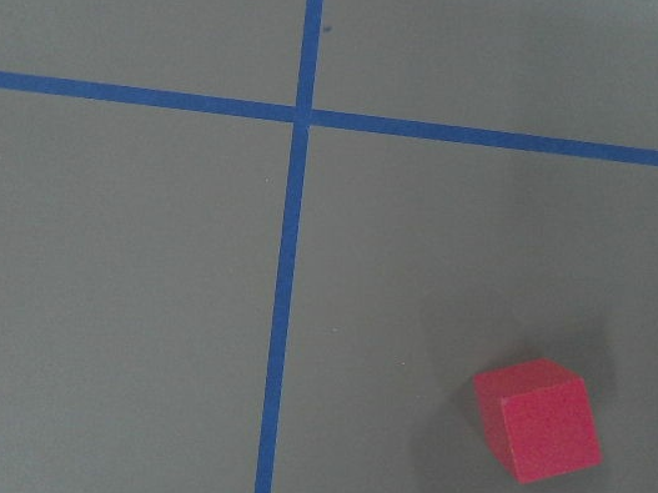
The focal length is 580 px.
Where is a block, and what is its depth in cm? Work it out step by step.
Position in the image: (540, 429)
Opposite edges: (523, 364), (550, 475)
Size in the image = √((550 - 523)² + (475 - 364)²) = 114 px
Physical size ≈ 6.5 cm
Distance = focal length × physical size / size in the image = 580 × 6.5 / 114 = 33.1 cm
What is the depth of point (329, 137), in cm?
35.9
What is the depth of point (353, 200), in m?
0.360
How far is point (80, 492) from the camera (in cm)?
35.0
